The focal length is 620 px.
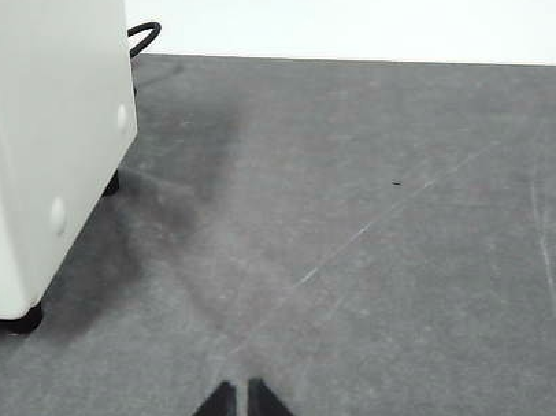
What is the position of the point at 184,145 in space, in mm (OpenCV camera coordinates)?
(-74, -49, 490)

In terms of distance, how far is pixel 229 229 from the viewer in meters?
0.384

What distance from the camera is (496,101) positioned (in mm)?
589

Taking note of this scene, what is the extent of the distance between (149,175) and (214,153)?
0.193 ft

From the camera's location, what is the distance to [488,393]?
27.5 centimetres

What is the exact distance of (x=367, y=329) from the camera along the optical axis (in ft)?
1.012

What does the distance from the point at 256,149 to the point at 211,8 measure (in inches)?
9.55

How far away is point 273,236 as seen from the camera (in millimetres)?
380

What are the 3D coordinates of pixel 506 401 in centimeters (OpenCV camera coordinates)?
(9.9, 8.4, 27.1)

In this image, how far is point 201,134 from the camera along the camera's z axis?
19.94 inches

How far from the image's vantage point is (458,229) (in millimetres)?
394

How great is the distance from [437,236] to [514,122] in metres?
0.209

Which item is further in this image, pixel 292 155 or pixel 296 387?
pixel 292 155

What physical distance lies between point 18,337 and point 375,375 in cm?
17.2

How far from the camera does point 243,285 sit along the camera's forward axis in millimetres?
336

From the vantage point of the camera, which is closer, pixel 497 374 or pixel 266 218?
pixel 497 374

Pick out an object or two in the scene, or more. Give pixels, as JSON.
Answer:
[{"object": "black cable", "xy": [154, 30]}]

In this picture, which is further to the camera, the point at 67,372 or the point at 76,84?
the point at 76,84
